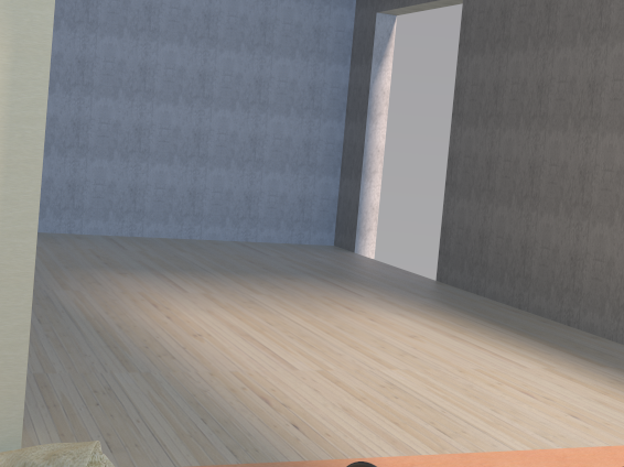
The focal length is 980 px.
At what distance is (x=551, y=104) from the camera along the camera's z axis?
19.2 feet

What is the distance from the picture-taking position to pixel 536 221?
5965 millimetres

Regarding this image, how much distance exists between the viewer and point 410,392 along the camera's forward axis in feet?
12.5

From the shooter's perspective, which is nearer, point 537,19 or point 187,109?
point 537,19

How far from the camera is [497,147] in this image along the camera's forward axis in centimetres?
639

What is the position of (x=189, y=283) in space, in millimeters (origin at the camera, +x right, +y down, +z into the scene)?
(-744, 302, 5958)

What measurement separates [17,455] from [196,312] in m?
2.90

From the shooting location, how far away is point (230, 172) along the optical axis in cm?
838

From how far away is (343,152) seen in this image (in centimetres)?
872

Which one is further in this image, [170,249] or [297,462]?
[170,249]

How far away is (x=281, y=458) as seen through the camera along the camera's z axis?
290 centimetres

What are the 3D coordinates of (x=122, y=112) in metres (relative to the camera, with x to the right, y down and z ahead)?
(-1.54, -0.99, 7.97)

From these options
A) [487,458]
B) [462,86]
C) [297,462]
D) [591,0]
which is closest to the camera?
[297,462]

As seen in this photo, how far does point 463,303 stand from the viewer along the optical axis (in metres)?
6.13

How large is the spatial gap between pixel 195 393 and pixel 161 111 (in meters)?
4.91

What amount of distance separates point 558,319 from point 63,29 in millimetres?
4484

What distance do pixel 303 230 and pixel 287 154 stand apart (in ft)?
2.29

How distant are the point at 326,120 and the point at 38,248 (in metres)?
2.90

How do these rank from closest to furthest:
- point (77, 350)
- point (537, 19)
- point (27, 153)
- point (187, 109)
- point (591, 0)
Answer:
point (27, 153) → point (77, 350) → point (591, 0) → point (537, 19) → point (187, 109)

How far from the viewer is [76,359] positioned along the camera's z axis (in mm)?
3858

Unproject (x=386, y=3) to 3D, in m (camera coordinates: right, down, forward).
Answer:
(0.62, -1.91, 8.03)

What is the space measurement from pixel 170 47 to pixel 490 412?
528cm

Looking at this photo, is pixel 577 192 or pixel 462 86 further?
pixel 462 86
